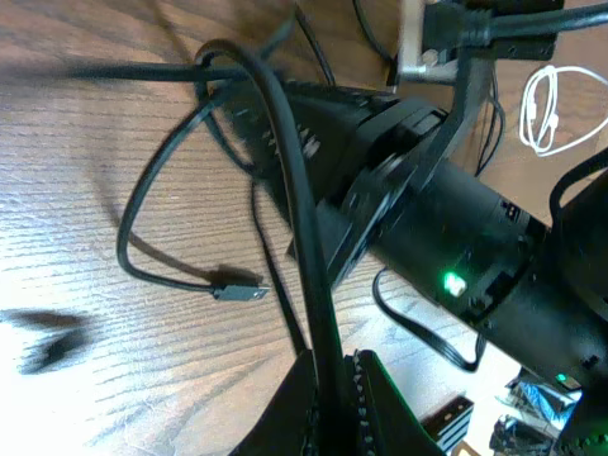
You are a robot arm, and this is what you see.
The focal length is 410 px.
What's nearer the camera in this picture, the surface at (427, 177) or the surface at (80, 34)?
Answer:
the surface at (427, 177)
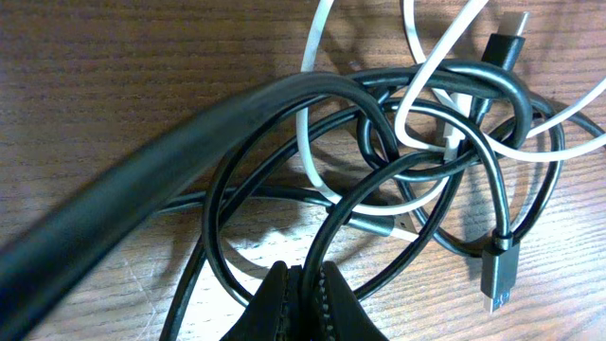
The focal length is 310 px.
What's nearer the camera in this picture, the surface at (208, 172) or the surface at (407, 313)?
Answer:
the surface at (208, 172)
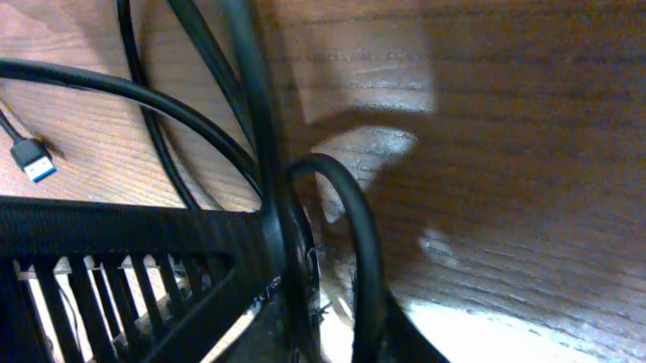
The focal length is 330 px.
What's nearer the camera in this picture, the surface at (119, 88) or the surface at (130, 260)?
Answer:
the surface at (130, 260)
